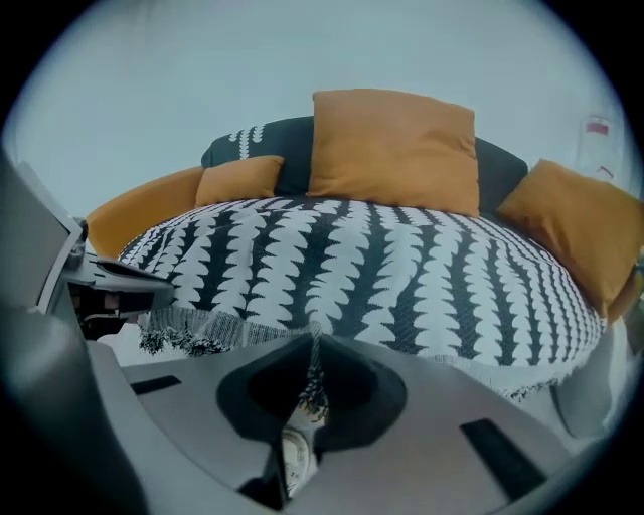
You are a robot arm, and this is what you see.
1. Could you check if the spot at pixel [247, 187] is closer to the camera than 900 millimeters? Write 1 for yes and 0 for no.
1
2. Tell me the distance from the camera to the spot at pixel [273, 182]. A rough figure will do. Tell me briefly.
The spot at pixel [273, 182] sits about 464 millimeters away.
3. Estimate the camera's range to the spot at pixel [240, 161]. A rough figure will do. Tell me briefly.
About 447 millimeters from the camera.
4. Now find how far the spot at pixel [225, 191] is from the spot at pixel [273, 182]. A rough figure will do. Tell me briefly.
Around 170 millimeters.
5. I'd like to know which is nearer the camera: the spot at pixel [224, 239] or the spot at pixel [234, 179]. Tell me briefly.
The spot at pixel [224, 239] is nearer the lens.
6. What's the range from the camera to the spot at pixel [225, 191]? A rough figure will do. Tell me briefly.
448 millimeters or so.
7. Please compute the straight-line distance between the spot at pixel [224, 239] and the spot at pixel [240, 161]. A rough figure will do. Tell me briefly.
About 470 millimeters, straight-line.
